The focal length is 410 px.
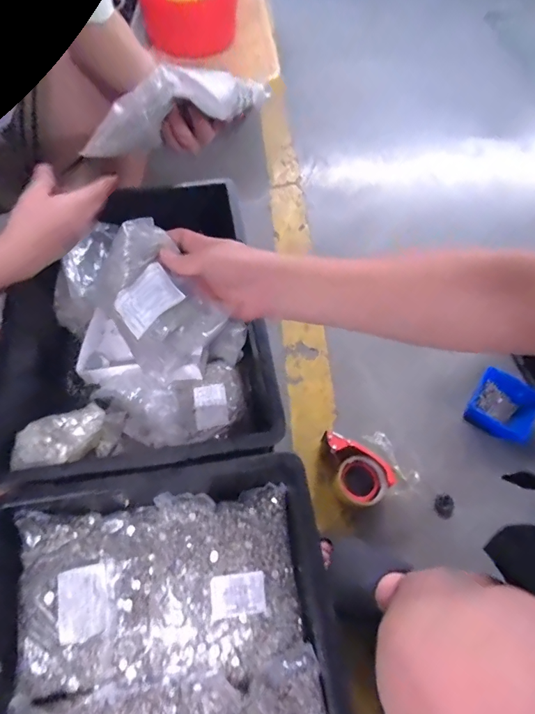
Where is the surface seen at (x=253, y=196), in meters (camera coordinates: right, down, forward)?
(-0.036, -0.402, 1.033)

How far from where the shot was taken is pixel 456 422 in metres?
0.825

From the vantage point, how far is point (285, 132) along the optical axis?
1139mm

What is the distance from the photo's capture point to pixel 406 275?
1.131 feet

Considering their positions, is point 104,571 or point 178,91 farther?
point 104,571

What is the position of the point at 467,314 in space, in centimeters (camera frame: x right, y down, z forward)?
(16.7, -3.5, 34.5)

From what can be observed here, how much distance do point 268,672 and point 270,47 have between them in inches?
55.65

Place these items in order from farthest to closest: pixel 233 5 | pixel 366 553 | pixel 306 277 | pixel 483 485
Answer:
1. pixel 233 5
2. pixel 483 485
3. pixel 366 553
4. pixel 306 277

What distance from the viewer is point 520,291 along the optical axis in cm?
30.8

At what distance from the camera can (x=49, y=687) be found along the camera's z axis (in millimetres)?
426

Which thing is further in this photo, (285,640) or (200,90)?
(285,640)

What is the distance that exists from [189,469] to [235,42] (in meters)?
1.198

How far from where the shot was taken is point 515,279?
307mm

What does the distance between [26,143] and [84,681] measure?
754 mm

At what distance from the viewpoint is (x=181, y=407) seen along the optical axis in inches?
24.12

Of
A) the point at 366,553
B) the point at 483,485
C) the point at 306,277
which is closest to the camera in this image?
the point at 306,277

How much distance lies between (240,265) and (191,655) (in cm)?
41.3

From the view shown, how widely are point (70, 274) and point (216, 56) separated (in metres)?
0.892

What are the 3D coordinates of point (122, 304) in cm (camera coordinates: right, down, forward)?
(-14.5, -5.3, 41.4)

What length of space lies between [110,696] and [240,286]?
448 mm

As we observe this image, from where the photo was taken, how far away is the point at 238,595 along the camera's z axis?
46.2cm

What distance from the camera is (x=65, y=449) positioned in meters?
0.534

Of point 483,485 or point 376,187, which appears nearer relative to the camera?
point 483,485
